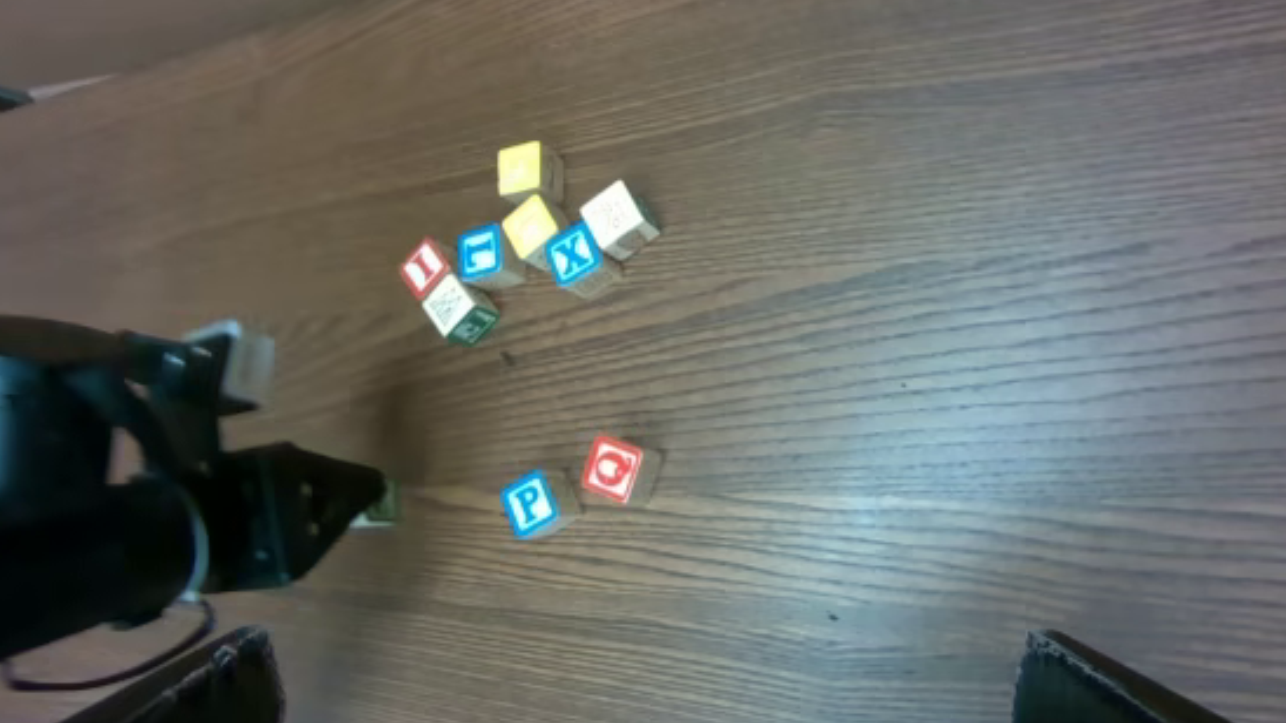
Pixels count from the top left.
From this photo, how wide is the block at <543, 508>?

1.5 inches

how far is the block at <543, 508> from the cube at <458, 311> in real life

5.3 inches

